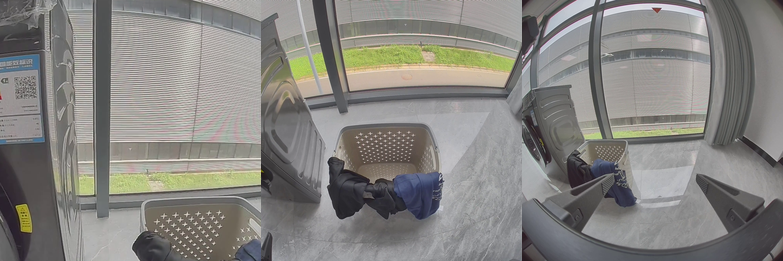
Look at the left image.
When the basket @ 201,224 and the spot at 42,253 are compared by distance to the camera, the closer is the spot at 42,253.
The spot at 130,83 has a depth from the camera of 1056 mm.
From the viewpoint of this photo, the spot at 153,179 is 1208 mm away.
The camera is separated from the spot at 157,38 by 1033 mm.
The spot at 105,191 appears at a camera distance of 977 mm.
